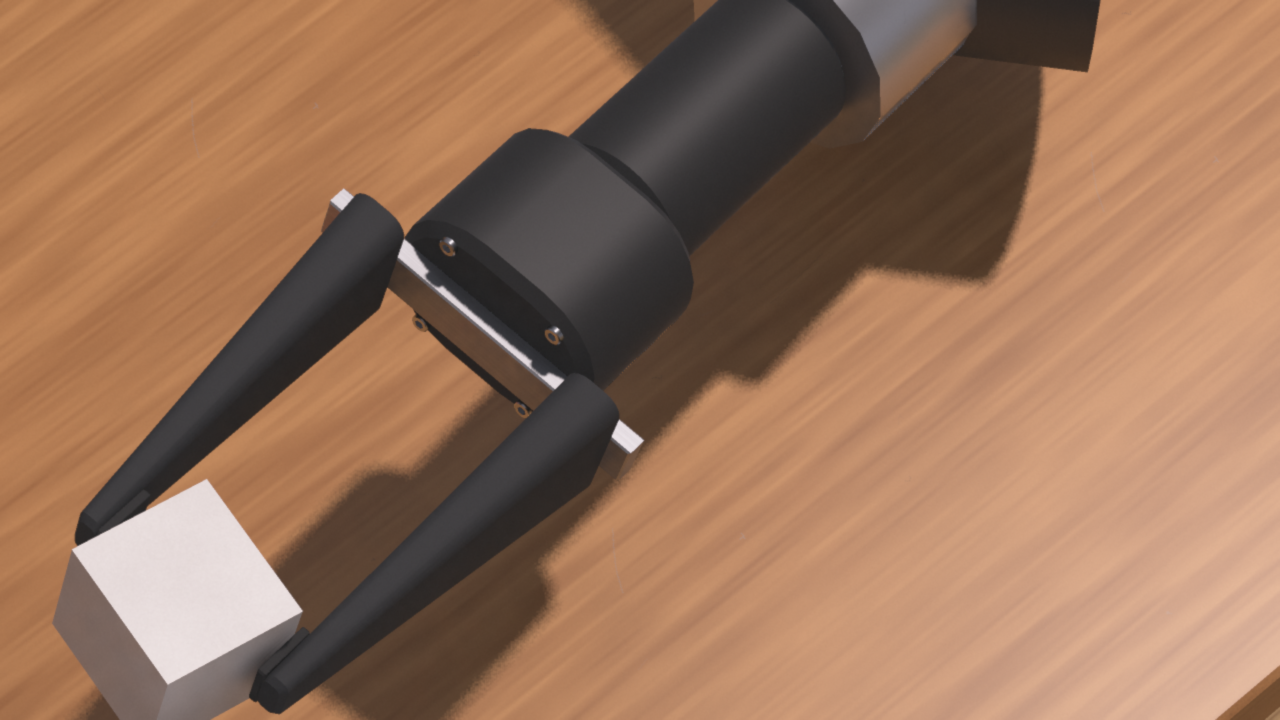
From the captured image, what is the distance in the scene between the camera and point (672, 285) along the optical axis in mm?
1234

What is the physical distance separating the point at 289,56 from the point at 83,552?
28.3cm

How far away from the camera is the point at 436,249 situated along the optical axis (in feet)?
4.020

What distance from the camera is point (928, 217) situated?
138.3 cm

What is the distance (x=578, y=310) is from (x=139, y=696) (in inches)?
5.72

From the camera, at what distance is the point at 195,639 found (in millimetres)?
1150

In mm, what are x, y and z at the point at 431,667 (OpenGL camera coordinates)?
(-55, -81, -1316)

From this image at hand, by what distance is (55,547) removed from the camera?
133.1 centimetres

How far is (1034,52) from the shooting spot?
51.88 inches

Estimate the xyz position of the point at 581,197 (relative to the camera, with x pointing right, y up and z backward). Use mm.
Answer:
(-14, 40, -1228)

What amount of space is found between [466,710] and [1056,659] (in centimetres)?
15.6

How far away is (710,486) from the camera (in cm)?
134.3

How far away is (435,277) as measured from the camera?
4.027 ft

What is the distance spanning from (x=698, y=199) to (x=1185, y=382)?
0.180 m

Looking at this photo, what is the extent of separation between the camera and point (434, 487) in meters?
1.341

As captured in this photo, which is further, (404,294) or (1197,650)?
(1197,650)

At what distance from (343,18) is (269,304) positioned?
0.735 feet

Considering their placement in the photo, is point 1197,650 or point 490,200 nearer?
point 490,200

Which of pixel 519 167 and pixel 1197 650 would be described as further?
pixel 1197 650

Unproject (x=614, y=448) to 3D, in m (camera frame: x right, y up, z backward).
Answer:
(-0.006, -0.021, -1.217)

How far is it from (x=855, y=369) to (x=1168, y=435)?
8.6 cm
